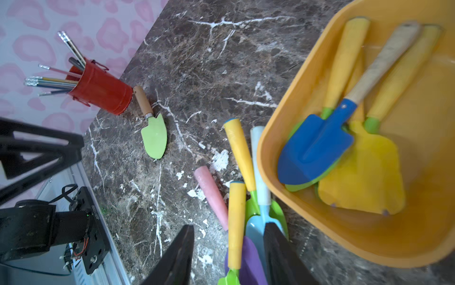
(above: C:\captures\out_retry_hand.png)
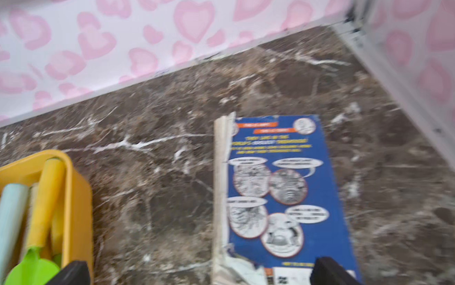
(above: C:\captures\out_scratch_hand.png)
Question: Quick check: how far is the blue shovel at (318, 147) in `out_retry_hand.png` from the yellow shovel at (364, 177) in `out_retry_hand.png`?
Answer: Around 5.3 centimetres

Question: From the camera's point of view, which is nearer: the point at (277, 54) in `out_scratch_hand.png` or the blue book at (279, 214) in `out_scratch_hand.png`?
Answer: The blue book at (279, 214) in `out_scratch_hand.png`

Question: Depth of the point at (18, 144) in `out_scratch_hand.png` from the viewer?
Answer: Around 37.4 centimetres

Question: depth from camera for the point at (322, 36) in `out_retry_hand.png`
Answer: Around 19.2 centimetres

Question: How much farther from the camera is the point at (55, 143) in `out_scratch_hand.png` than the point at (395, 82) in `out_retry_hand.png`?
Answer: 18.5 centimetres

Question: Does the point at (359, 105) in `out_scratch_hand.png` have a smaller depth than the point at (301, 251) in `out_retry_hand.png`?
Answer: No

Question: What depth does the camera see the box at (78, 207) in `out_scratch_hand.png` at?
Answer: Around 25.1 centimetres

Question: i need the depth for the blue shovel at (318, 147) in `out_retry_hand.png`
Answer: Around 20.0 centimetres

